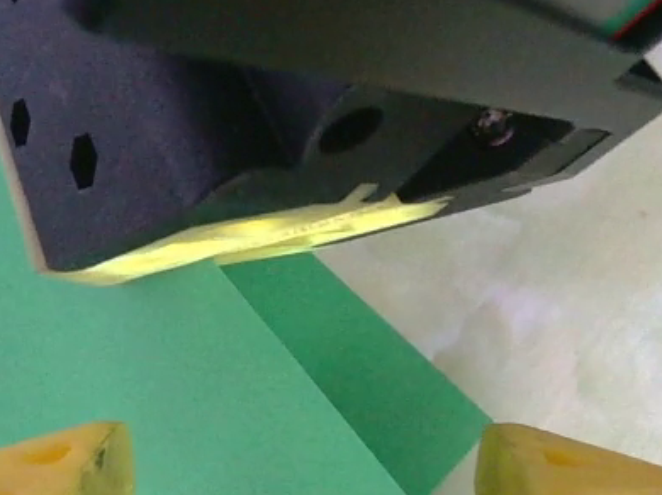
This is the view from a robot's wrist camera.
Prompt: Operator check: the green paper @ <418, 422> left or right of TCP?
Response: right

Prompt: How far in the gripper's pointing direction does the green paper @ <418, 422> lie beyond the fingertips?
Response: roughly 2.9 centimetres

